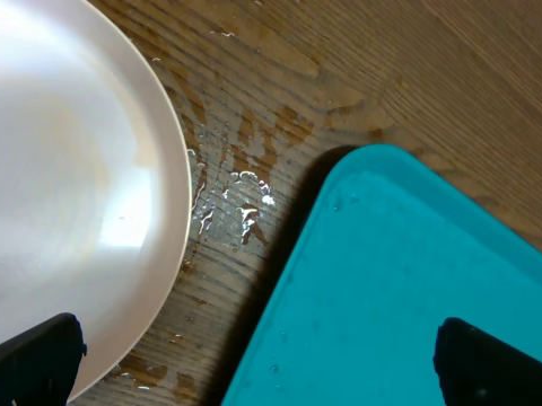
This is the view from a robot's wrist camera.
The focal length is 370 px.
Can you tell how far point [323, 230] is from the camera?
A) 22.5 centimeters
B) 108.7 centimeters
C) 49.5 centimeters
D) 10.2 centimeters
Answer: A
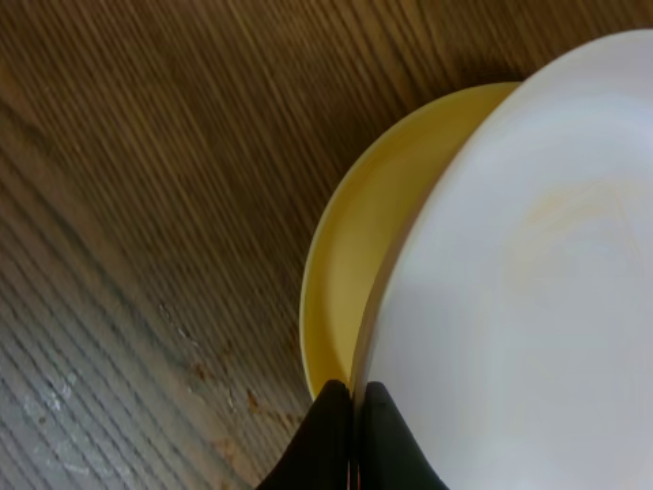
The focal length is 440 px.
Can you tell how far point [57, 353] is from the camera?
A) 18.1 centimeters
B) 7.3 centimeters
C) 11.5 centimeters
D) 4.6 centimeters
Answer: A
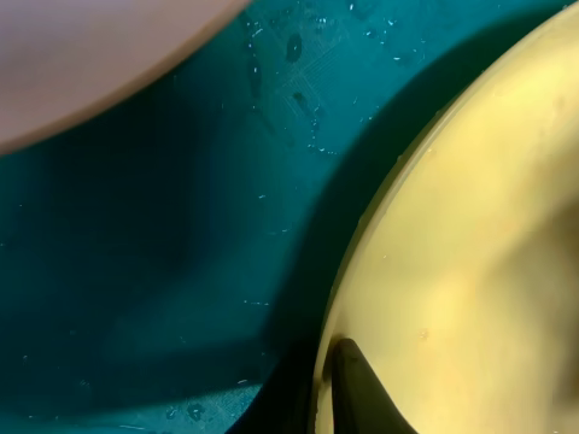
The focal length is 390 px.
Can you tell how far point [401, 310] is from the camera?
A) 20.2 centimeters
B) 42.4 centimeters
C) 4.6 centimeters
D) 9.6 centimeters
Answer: D
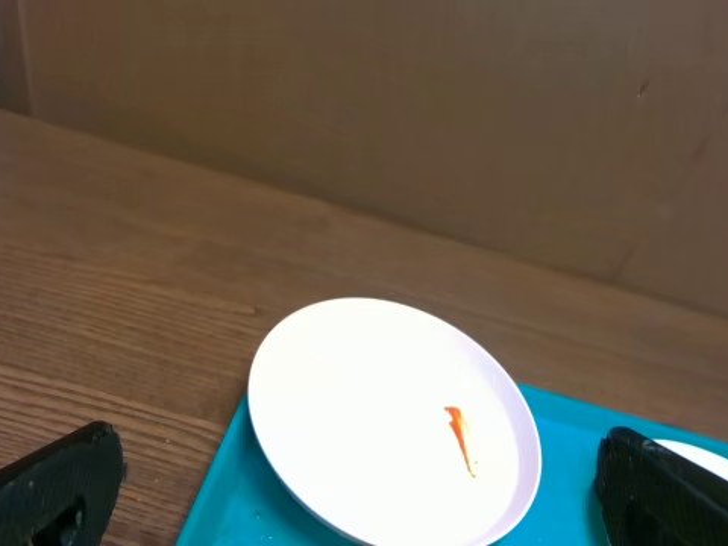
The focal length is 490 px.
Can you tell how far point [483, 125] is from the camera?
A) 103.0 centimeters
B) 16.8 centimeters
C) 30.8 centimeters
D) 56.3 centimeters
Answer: D
